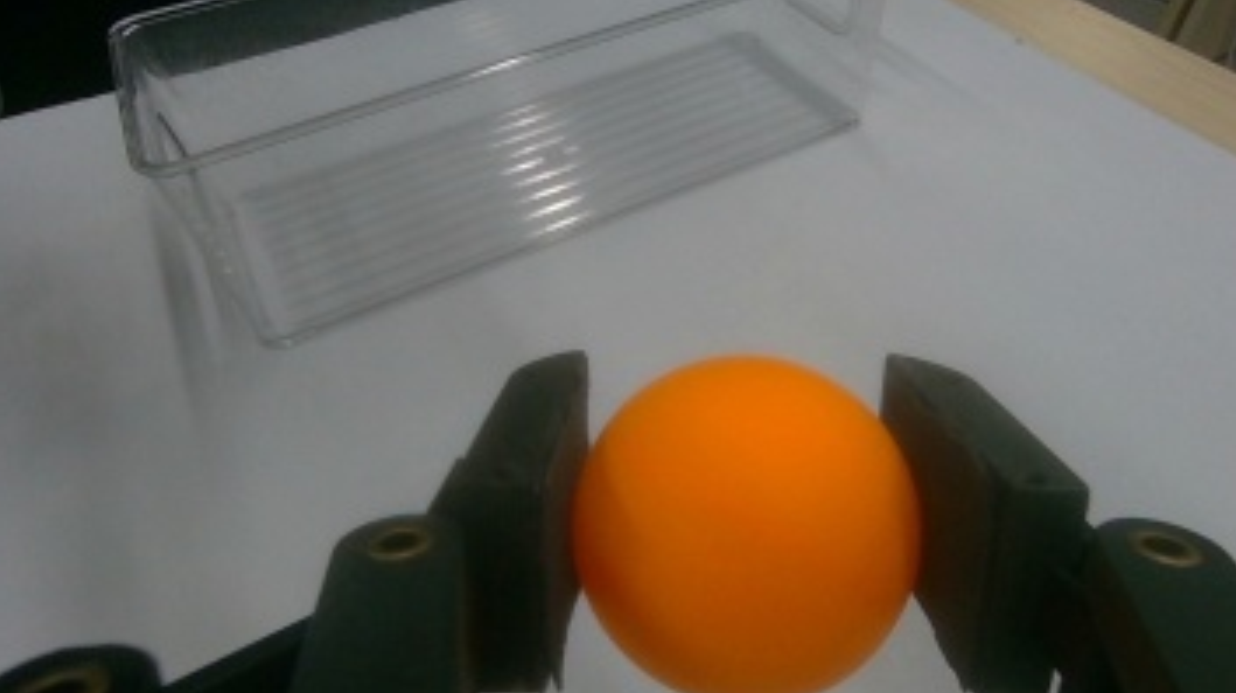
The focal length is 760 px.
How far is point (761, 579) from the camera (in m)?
0.070
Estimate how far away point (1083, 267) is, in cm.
26.6
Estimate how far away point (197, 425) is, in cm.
23.4
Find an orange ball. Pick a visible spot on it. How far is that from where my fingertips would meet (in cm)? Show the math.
Where the fingertips would meet: at (724, 404), depth ~ 11.2 cm
Orange ball: at (744, 505), depth ~ 6.9 cm
Ahead = object depth - fingertip depth = 6.9 - 11.2 = -4.3 cm
Right of the fingertips ~ -0.2 cm
Down from the fingertips ~ 0.7 cm
Distance = sqrt(ahead**2 + right**2 + down**2) = sqrt((-4.3)**2 + (-0.2)**2 + 0.7**2) = 4.4 cm
